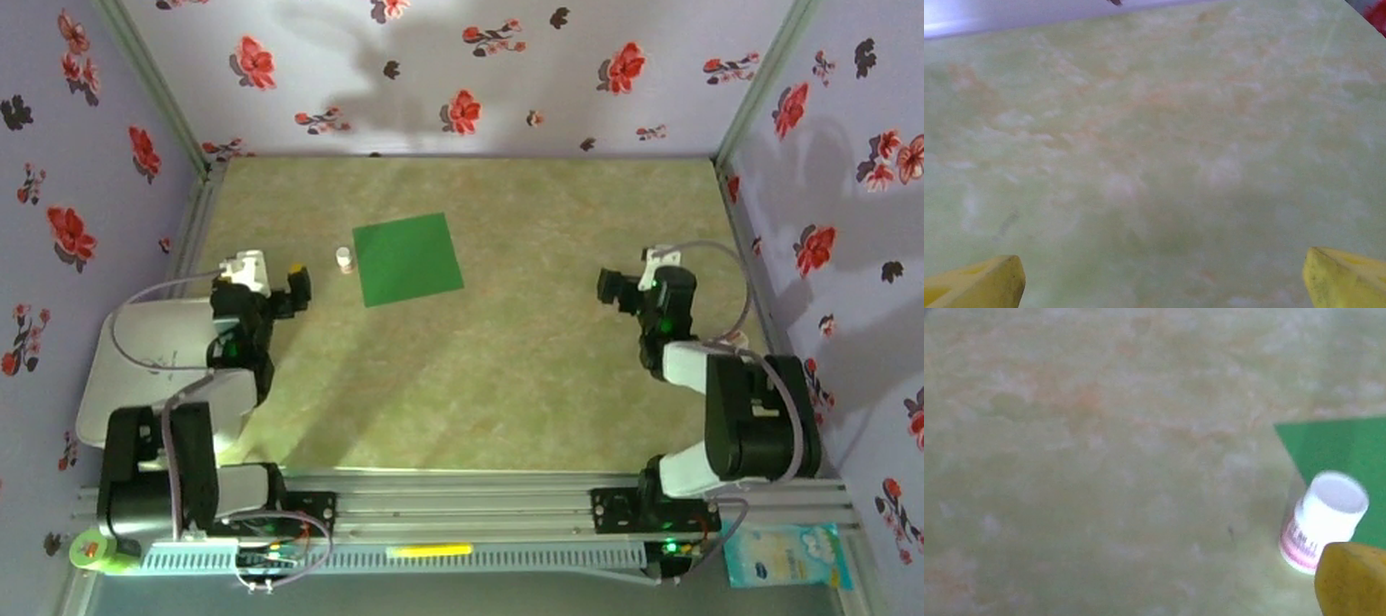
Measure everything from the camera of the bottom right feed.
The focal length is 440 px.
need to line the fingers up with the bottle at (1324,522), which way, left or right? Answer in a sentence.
Aligning the TCP with the bottle at (1324,522) requires a shift to the right.
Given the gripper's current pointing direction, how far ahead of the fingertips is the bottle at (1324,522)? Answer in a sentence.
Projected onto the approach axis, the distance from the fingertips to the bottle at (1324,522) comes to 3.3 inches.
